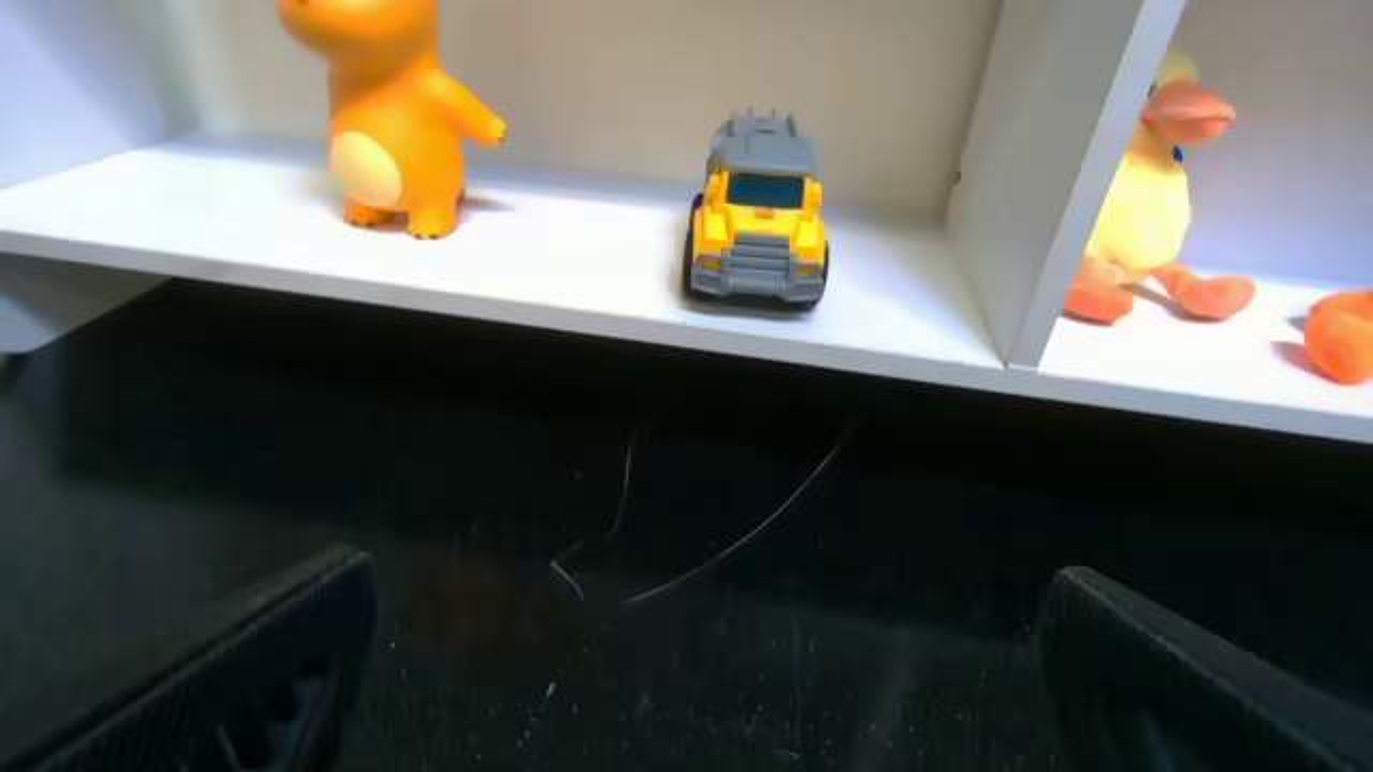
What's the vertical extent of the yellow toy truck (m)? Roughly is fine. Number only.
0.07
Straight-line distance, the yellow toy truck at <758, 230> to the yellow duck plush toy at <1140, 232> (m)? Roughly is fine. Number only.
0.19
